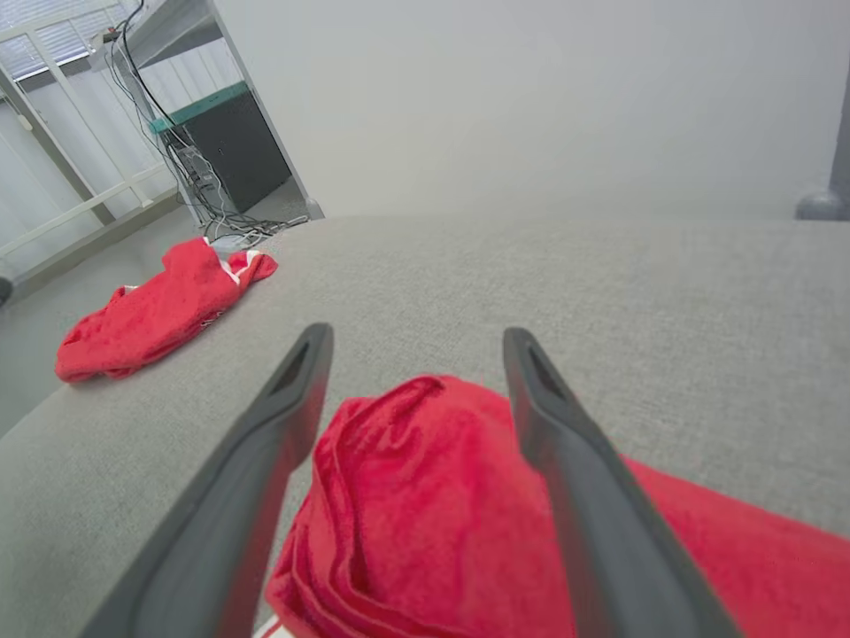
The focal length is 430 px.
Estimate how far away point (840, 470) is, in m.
0.136
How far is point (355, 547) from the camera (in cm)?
13.5
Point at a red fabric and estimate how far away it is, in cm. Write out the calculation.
Location: (158, 313)
Edge pixels: (67, 381), (222, 261)
Span in the image = sqrt((222 - 67)^2 + (381 - 261)^2) = 196 px
Physical span ≈ 17.5 cm
Distance = focal length * physical span / span in the image = 430 * 17.5 / 196 = 38.4 cm
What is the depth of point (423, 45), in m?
0.633
